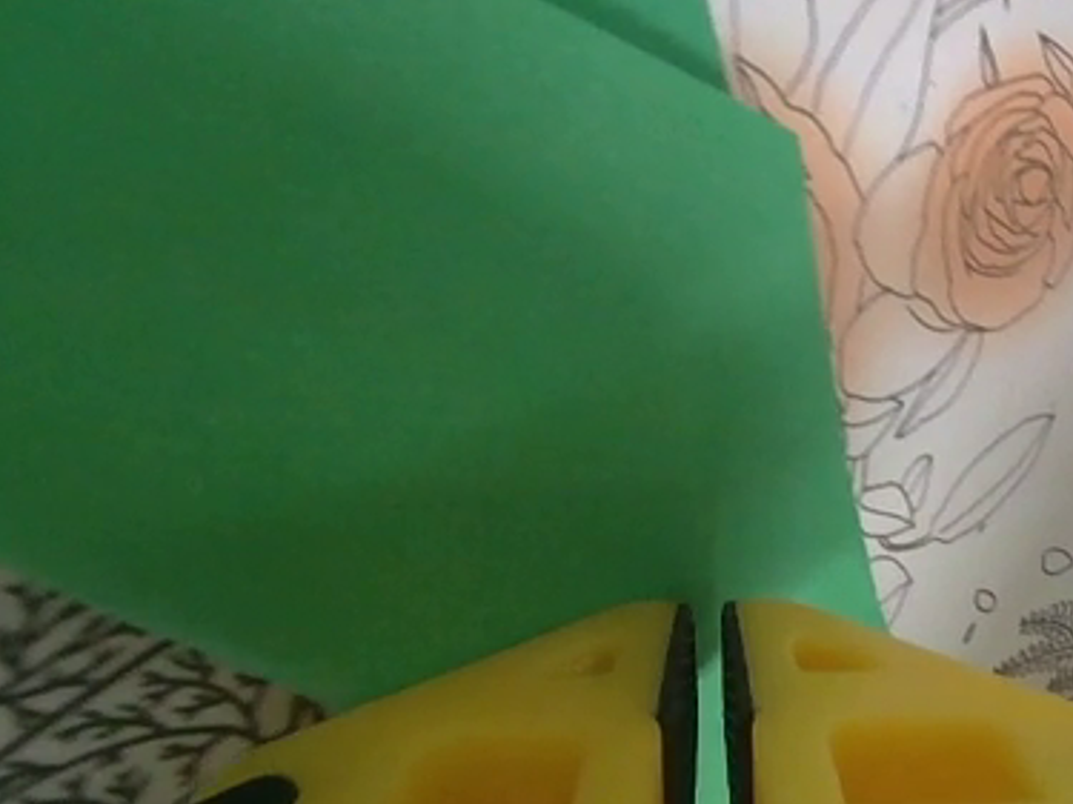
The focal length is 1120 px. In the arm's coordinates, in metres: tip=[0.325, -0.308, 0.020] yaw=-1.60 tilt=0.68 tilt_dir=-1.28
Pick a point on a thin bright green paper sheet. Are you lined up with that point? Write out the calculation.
Thin bright green paper sheet: pixel (247, 267)
Going straight down, the gripper lands at: (685, 631)
Gap right in the image: about -0.033 m
Gap up in the image: about 0.039 m
Image right, in the arm's axes = (cos(yaw), sin(yaw)) = (cos(-1.60), sin(-1.60)) = (-0.029, -1.000)
Image up, in the arm's axes = (-sin(yaw), cos(yaw)) = (1.000, -0.029)
Move = gap right * image right + gap up * image up = -0.033 * (-0.029, -1.000) + 0.039 * (1.000, -0.029) = (0.040, 0.032) m
New position = tip + move = (0.325, -0.308) + (0.040, 0.032) = (0.365, -0.276) m
Length of the move = sqrt(0.040^2 + 0.032^2) = 0.051 m
Lined up (within 0.02 m)? 0.051 >= 0.02, so no
